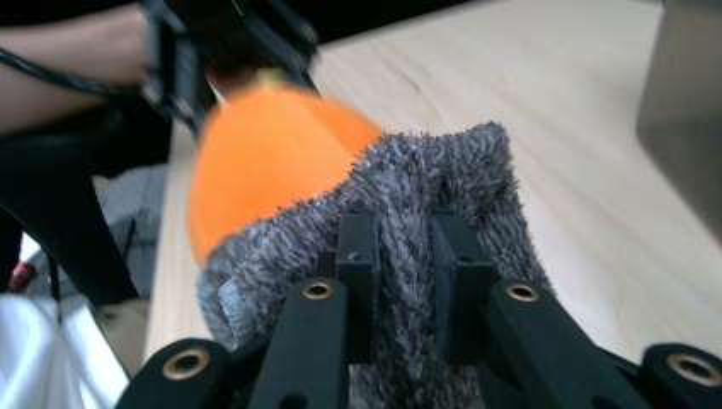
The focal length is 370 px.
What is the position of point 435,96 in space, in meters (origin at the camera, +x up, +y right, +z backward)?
(0.110, 0.075, -0.376)

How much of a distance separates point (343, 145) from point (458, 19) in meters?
0.503

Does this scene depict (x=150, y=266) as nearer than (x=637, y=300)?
No

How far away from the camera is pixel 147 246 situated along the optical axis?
1293 millimetres

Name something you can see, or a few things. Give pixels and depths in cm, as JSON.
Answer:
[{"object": "orange plush", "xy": [257, 162], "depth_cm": 12.7}]

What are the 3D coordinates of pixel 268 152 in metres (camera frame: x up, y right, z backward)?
(0.018, -0.032, -0.127)

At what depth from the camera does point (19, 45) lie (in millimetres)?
307

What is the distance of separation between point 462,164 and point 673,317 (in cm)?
16.1

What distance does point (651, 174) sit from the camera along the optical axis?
248 mm

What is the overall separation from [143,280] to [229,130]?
123.9 cm

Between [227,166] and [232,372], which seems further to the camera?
[227,166]

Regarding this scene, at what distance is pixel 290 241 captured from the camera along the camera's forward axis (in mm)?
90

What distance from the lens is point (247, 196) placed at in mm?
123

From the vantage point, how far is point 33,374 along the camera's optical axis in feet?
0.829

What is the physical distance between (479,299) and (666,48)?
0.855 ft

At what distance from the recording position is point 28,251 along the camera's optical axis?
132.2cm

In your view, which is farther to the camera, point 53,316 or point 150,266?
point 150,266

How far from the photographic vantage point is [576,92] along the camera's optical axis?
33.7cm
